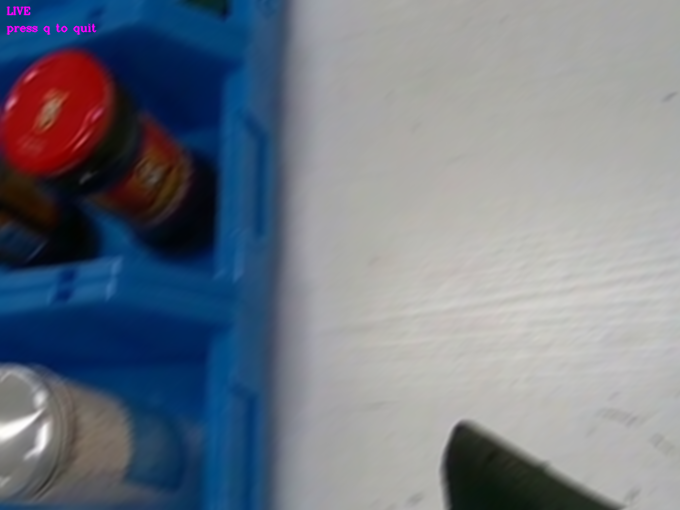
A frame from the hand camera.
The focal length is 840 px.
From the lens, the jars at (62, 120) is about 39.7 cm away.
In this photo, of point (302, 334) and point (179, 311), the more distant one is point (302, 334).
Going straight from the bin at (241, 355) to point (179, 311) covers 4.2 cm.
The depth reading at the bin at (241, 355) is 42.1 cm.
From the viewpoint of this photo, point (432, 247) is 45.9 cm away.
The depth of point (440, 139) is 48.0 cm.
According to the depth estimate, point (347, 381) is 44.9 cm from the camera.
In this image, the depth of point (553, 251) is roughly 43.4 cm.
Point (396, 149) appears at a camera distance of 48.8 cm.
